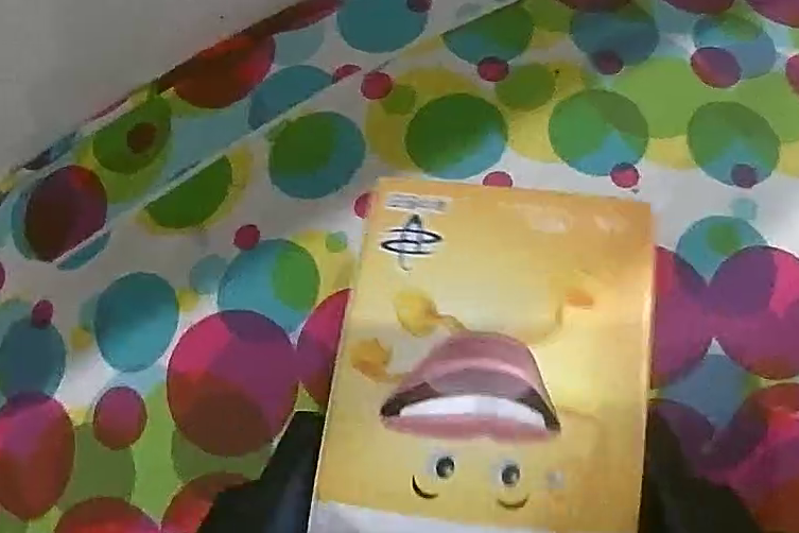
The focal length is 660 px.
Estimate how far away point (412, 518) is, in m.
0.10
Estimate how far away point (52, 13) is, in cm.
13.0
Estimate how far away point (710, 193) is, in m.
0.15
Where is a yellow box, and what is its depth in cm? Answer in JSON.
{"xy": [482, 443], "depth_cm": 10.1}
